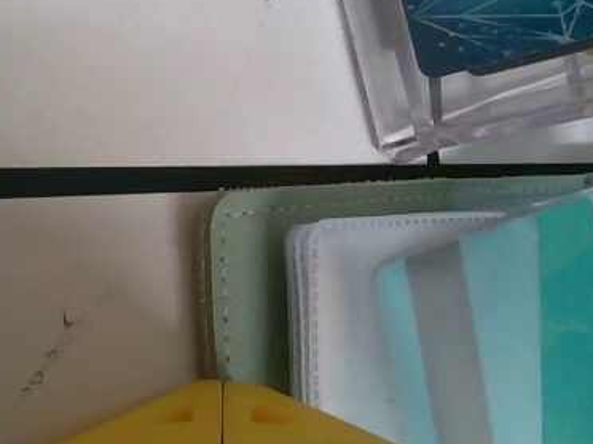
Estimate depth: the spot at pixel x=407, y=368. 10.6 centimetres
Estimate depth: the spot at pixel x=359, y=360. 10.1 centimetres
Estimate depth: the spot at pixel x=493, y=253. 11.4 centimetres
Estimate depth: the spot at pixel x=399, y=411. 10.6 centimetres
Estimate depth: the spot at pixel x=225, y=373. 9.7 centimetres
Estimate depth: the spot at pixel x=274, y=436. 7.5 centimetres
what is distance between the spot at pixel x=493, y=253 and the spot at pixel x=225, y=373 5.1 centimetres
